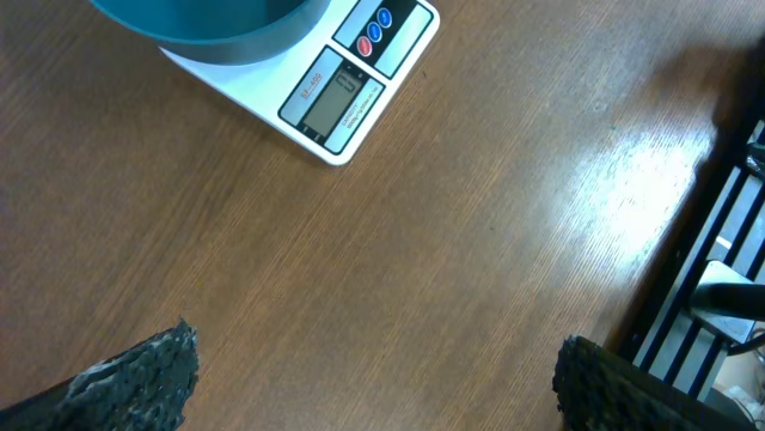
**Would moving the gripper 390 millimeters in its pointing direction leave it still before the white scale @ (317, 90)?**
No.

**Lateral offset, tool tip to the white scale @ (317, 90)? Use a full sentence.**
The side-to-side move that centers the gripper on the white scale @ (317, 90) is 50 millimeters to the left.

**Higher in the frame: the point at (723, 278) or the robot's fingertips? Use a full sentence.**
In the frame, the point at (723, 278) appears higher than the robot's fingertips.

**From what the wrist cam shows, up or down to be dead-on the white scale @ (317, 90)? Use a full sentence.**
In the wrist camera frame, the gripper points at the white scale @ (317, 90) by going up.

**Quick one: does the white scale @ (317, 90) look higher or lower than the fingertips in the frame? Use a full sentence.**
The white scale @ (317, 90) is higher in the frame.

